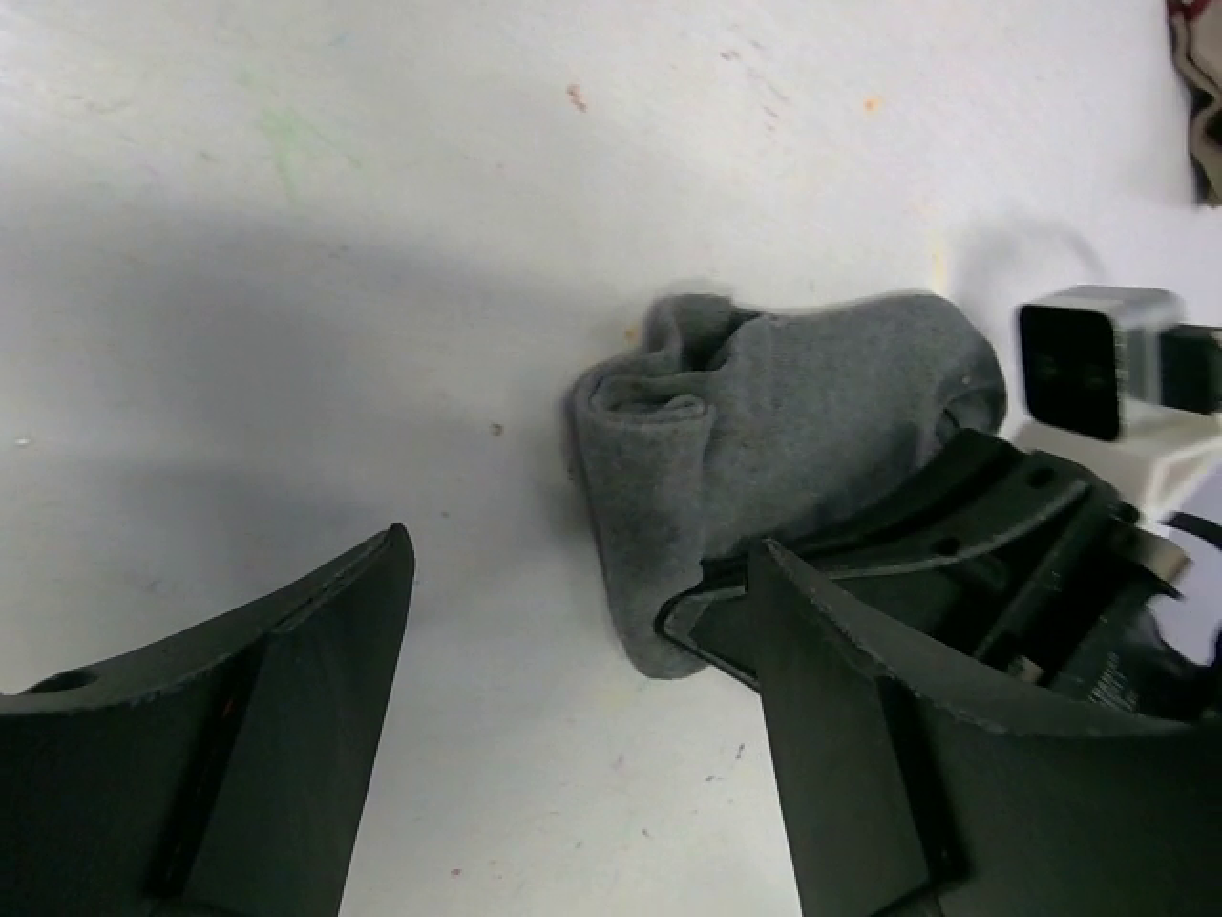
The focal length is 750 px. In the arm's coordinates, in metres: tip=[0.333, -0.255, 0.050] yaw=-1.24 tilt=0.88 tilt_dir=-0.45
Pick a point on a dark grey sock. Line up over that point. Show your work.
Dark grey sock: pixel (749, 425)
Spot straight below the gripper: (481, 500)
Error right in the image ≈ 0.083 m
Error up in the image ≈ 0.008 m
Image right, in the arm's axes = (cos(yaw), sin(yaw)) = (cos(-1.24), sin(-1.24)) = (0.325, -0.946)
Image up, in the arm's axes = (-sin(yaw), cos(yaw)) = (0.946, 0.325)
Move = error right · image right + error up · image up = 0.083 · (0.325, -0.946) + 0.008 · (0.946, 0.325) = (0.035, -0.076) m
Target = tip + move = (0.333, -0.255) + (0.035, -0.076) = (0.368, -0.331) m
Distance to move = √(0.035² + (-0.076)²) = 0.084 m
Lined up already (within 0.02 m)? 0.084 ≥ 0.02, so no
